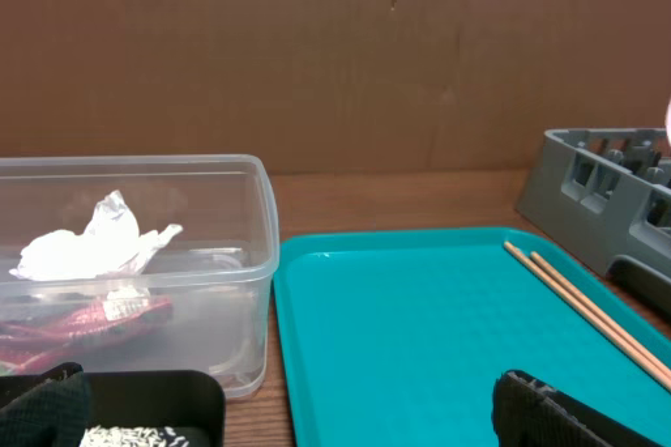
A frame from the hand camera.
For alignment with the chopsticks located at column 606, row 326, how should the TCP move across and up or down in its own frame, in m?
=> The gripper should go 0.268 m to the right and 0.155 m down.
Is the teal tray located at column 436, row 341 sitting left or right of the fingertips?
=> I'm going with right.
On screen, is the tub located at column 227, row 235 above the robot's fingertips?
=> Yes.
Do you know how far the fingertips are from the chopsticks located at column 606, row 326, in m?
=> 0.379 m.
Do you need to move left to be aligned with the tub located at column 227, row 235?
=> yes
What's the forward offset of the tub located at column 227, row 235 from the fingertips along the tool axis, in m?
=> I'd say 0.311 m.
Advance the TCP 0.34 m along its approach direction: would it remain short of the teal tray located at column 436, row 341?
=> no
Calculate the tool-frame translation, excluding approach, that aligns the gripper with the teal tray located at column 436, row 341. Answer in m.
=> The alignment correction needed for the teal tray located at column 436, row 341 in gripper coordinates is 0.116 m to the right and 0.155 m down.
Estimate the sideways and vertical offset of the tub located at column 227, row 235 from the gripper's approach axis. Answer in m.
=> To line the gripper up with the tub located at column 227, row 235 in its own frame, it should move 0.066 m to the left and 0.114 m down.
